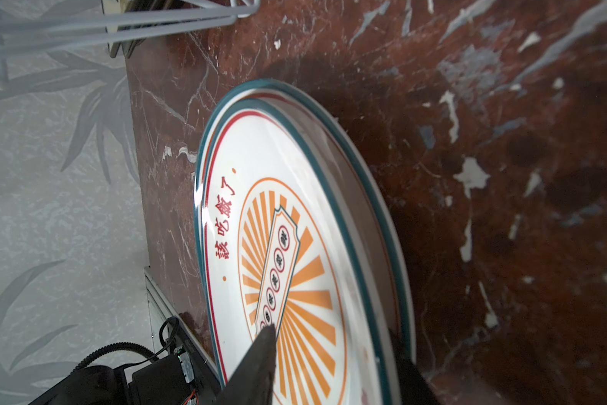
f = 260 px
> What's the spacing between the jaw tips and the round white plate at (286,272)? In centimeters, please. Number only.
5.5
